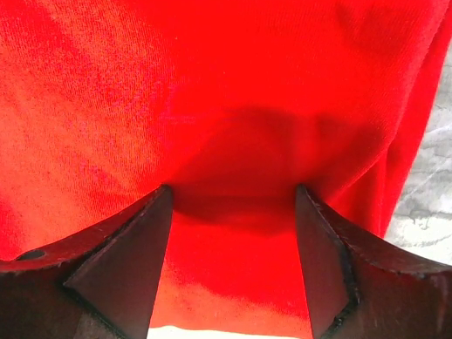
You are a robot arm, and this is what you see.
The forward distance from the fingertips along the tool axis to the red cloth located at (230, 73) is 0.015m.
